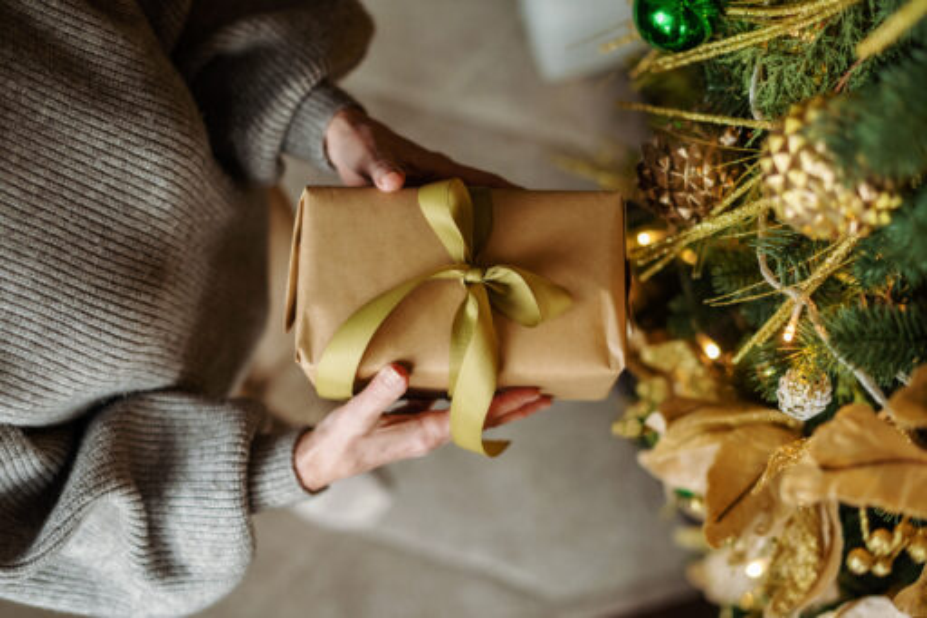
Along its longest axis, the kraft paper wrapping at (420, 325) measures 8.7 inches.
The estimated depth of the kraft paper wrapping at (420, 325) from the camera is 23.3 inches.
